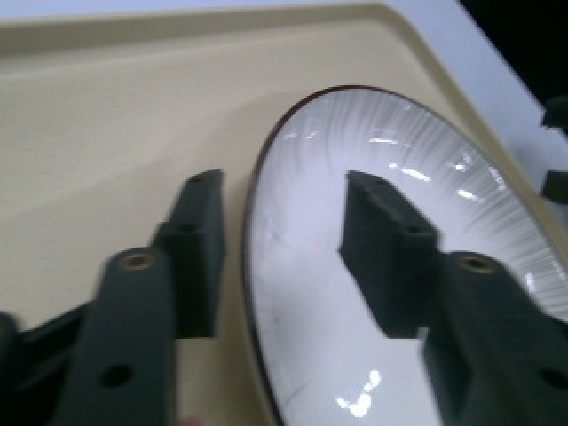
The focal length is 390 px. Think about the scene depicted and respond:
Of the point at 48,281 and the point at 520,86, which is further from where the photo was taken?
the point at 520,86

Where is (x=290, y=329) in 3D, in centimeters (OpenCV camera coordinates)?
(0.2, 3.9, 13.1)

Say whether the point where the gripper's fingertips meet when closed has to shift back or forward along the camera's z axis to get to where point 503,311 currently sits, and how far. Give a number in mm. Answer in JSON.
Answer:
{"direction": "back", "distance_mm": 45}

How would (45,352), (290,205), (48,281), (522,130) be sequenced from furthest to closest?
(522,130)
(290,205)
(48,281)
(45,352)

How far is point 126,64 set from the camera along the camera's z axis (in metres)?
0.139

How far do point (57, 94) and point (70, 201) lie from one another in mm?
38

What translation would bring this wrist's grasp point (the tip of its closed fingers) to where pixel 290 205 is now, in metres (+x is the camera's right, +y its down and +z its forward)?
(0.004, 0.002, 0.040)

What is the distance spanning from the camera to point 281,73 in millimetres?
191

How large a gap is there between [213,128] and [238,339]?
0.081 meters

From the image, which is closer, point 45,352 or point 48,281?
point 45,352

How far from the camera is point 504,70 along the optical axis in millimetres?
423

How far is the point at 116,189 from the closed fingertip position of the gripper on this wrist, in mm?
51

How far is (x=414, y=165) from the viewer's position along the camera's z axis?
19.8 cm

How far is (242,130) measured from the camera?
0.159 m

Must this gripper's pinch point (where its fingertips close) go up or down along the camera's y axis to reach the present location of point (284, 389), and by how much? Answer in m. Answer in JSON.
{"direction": "down", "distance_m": 0.060}

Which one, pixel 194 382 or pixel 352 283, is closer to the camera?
pixel 194 382

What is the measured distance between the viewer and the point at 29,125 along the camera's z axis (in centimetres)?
11.0

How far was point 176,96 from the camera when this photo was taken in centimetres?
14.7

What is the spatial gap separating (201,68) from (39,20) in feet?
0.203

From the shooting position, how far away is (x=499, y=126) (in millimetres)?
336

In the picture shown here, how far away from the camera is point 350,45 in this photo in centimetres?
24.2

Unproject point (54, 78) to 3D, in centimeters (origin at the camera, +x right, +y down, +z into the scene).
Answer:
(-7.5, -4.4, 12.0)

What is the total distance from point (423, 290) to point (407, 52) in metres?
0.250

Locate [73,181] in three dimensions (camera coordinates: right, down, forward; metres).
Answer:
(-0.063, -0.009, 0.111)

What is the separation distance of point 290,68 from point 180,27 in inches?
2.42

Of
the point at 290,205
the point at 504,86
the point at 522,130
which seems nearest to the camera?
the point at 290,205

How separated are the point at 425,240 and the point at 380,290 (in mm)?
16
